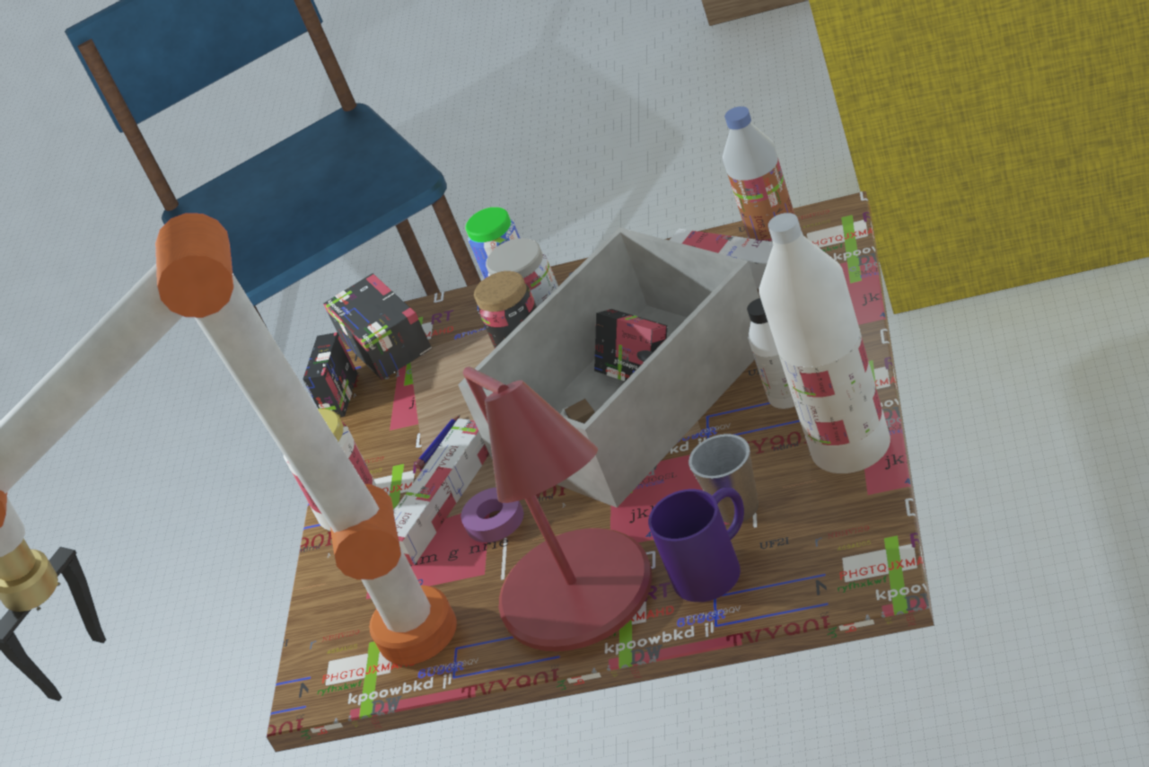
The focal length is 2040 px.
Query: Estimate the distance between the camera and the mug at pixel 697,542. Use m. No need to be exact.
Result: roughly 2.1 metres
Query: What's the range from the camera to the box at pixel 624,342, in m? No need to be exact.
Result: roughly 2.4 metres
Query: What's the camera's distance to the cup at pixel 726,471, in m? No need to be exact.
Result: roughly 2.2 metres
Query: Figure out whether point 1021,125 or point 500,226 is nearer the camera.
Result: point 500,226
